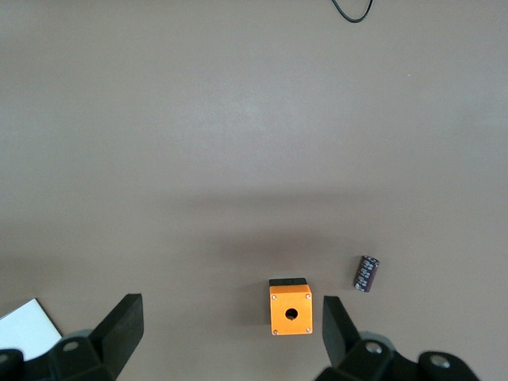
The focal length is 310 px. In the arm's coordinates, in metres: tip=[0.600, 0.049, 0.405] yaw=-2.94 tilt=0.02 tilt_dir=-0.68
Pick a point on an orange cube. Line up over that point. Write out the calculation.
Orange cube: pixel (290, 312)
Going straight down, the gripper lands at: (250, 201)
Gap right in the picture ≈ 0.070 m
Gap up in the picture ≈ -0.194 m
Picture right, in the arm's axes = (cos(yaw), sin(yaw)) = (cos(-2.94), sin(-2.94)) = (-0.980, -0.200)
Picture up, in the arm's axes = (-sin(yaw), cos(yaw)) = (0.200, -0.980)
Move = gap right × picture right + gap up × picture up = 0.070 × (-0.980, -0.200) + (-0.194) × (0.200, -0.980) = (-0.107, 0.176) m
Target = tip + move = (0.600, 0.049) + (-0.107, 0.176) = (0.493, 0.225) m
Distance to move = √((-0.107)² + 0.176²) = 0.206 m
Lined up before moving (within 0.02 m)? 0.206 ≥ 0.02, so no
